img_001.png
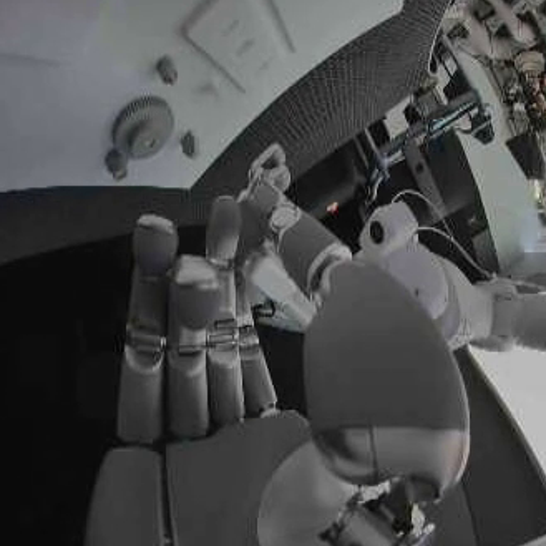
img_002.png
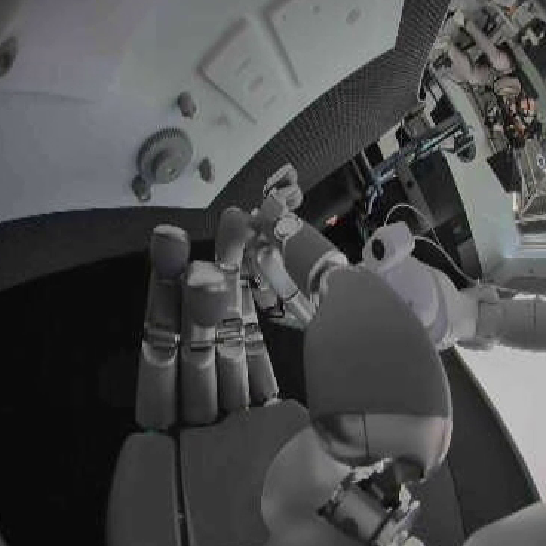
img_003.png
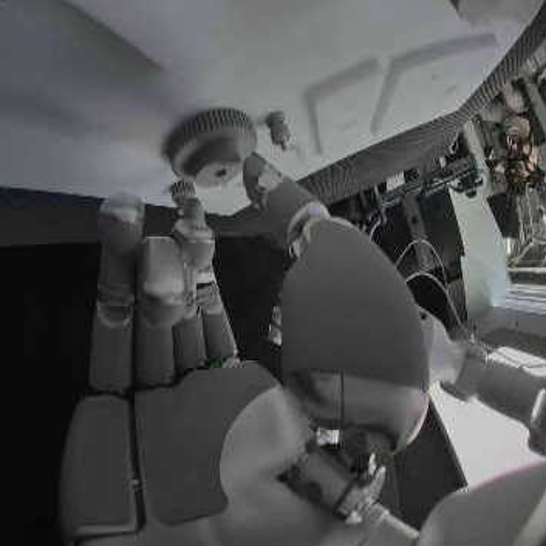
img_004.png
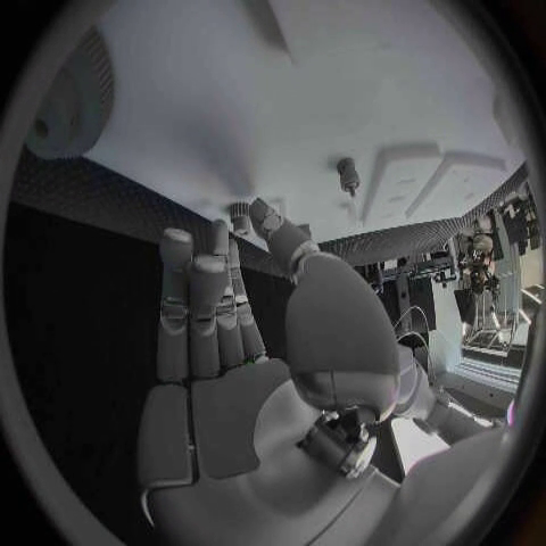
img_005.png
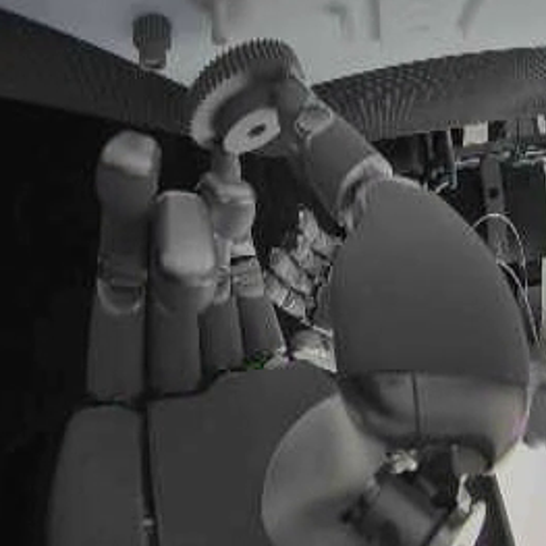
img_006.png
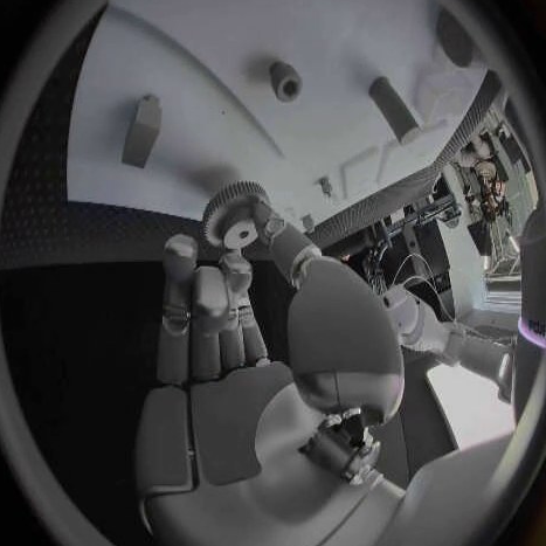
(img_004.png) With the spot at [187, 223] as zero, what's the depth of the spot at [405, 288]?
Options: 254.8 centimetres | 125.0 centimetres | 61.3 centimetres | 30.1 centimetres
61.3 centimetres

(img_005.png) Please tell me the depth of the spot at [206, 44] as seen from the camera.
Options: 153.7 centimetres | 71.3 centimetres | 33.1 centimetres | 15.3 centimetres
15.3 centimetres

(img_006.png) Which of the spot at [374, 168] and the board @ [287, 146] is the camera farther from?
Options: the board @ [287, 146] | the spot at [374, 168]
the spot at [374, 168]

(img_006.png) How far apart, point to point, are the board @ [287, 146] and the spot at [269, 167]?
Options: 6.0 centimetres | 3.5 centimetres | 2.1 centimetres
3.5 centimetres

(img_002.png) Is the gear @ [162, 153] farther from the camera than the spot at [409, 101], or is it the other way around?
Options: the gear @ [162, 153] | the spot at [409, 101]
the spot at [409, 101]

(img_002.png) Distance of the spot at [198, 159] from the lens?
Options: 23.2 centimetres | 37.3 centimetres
23.2 centimetres

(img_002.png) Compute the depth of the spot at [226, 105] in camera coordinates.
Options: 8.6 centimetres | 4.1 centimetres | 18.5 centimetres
18.5 centimetres

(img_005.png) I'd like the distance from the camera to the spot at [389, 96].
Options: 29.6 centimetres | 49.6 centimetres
29.6 centimetres

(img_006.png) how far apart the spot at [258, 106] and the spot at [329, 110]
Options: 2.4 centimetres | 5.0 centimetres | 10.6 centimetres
5.0 centimetres

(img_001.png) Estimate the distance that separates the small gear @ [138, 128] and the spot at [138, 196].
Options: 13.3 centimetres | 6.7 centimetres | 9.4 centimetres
13.3 centimetres

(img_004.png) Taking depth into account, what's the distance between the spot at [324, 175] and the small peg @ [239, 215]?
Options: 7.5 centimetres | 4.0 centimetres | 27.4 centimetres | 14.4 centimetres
7.5 centimetres

